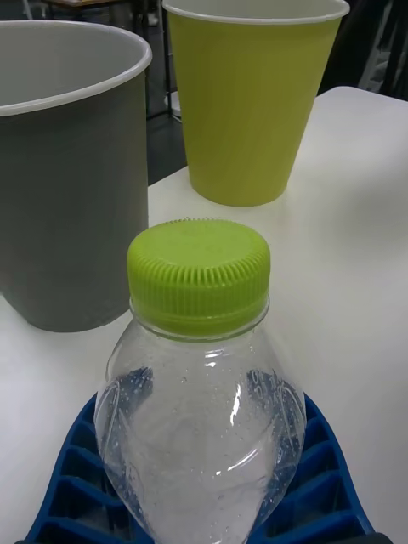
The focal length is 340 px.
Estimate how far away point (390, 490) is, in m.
0.255
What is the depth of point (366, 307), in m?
0.373
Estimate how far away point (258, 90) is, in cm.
36.2
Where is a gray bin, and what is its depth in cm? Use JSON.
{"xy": [74, 171], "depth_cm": 21.3}
